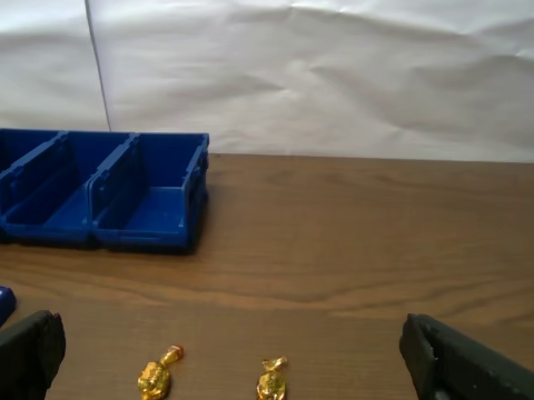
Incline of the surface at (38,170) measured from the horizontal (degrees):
88 degrees
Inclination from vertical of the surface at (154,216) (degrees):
89 degrees
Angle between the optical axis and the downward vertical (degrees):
59 degrees
